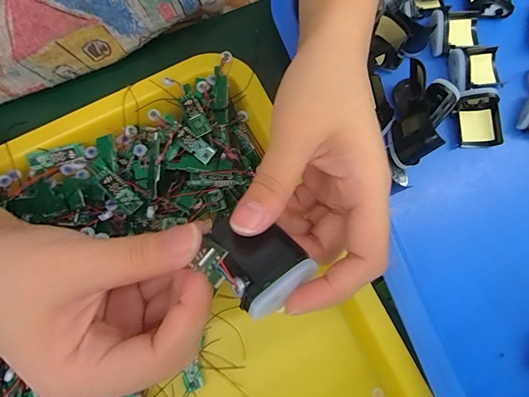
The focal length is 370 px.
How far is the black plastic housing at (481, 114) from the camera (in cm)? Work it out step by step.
Opposite edges: (478, 88), (478, 147)
True size ≈ 4.5 cm
Size in the image = 147 - 88 = 59 px
Distance = focal length · true size / size in the image = 370 · 4.5 / 59 = 28.2 cm
